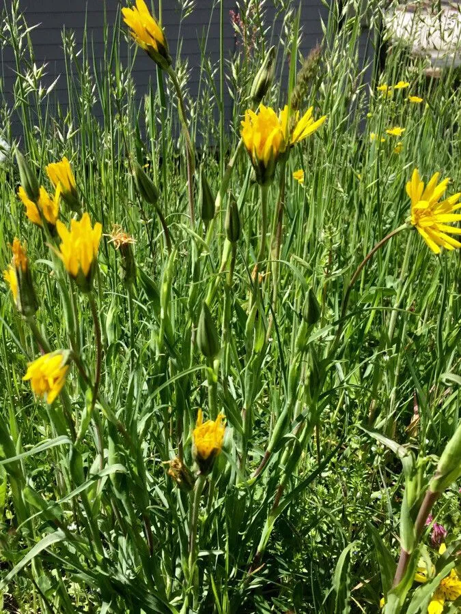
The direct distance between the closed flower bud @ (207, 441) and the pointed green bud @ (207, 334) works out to 6.9 centimetres.
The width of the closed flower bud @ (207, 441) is 1.5 centimetres.
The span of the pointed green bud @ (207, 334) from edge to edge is 1.1 centimetres.
